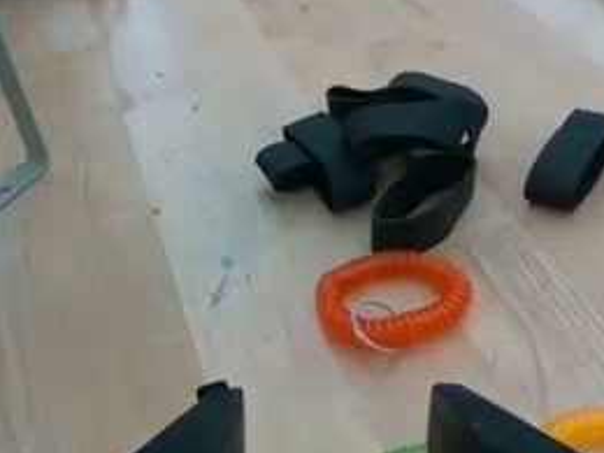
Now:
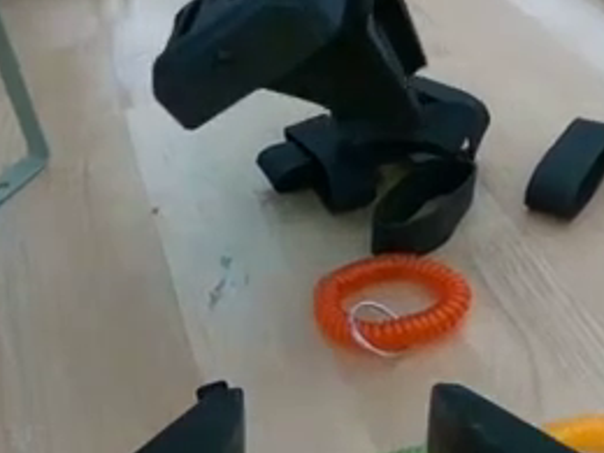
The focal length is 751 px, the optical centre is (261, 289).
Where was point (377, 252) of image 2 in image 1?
[377, 249]
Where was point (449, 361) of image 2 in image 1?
[452, 356]
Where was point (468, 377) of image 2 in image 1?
[470, 373]
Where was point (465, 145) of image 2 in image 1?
[464, 139]
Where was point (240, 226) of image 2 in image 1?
[241, 226]
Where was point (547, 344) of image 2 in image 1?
[550, 338]
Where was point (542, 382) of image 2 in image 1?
[546, 375]
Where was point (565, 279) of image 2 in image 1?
[567, 272]
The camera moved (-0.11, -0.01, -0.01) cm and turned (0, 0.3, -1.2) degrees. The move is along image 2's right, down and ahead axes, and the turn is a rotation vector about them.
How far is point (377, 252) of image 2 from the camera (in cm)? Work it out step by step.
Same point in image 1: (377, 249)
Lens distortion: small
Corrected for the turn = (377, 249) rotated by (0, -0.3, 1.2) degrees = (374, 251)
Parallax in x = 374 - 377 = -3 px, too small to triangulate
Depth by eye ≈ 30.3 cm
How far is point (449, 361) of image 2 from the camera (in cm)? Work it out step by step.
Same point in image 1: (452, 356)
Lens distortion: small
Corrected for the turn = (452, 356) rotated by (0, -0.3, 1.2) degrees = (446, 360)
Parallax in x = 446 - 449 = -3 px, too small to triangulate
Depth by eye ≈ 26.3 cm
